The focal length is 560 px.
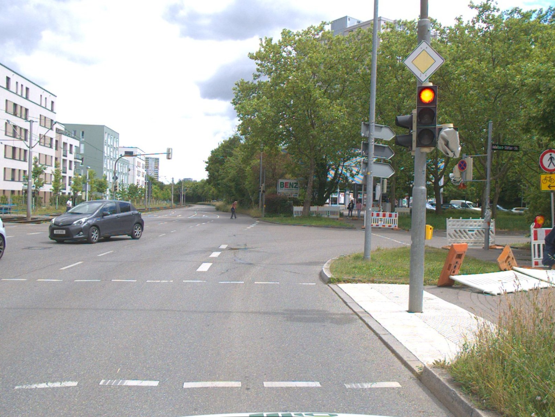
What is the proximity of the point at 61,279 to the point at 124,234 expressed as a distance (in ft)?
34.4

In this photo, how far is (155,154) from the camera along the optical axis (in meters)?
52.2

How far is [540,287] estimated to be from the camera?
4.07 m

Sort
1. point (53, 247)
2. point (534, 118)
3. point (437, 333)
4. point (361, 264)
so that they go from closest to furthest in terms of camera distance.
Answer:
point (437, 333) < point (361, 264) < point (534, 118) < point (53, 247)

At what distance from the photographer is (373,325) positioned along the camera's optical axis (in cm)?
709

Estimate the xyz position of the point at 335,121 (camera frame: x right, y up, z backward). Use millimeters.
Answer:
(4334, 6204, -42199)

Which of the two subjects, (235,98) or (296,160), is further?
(296,160)

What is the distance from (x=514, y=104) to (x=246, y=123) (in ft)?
62.2

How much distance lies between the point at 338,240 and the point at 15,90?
67.2 m

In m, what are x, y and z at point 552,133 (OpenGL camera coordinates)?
(8.00, 2.06, -16.46)

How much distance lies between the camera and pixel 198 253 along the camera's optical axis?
16.2 metres

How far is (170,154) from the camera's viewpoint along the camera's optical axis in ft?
172

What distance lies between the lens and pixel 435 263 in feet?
46.1

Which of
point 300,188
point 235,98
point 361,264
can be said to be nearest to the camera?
point 361,264

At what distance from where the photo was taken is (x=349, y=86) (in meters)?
42.7

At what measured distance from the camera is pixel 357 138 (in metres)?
41.5

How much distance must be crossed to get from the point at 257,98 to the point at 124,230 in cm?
2751

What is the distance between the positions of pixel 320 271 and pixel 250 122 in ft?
101

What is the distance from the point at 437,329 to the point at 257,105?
3576cm

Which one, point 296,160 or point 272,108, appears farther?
point 296,160

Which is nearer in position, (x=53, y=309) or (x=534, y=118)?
(x=53, y=309)

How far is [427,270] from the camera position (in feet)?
40.5

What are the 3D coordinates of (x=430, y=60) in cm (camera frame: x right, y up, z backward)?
(213, 196, -786)
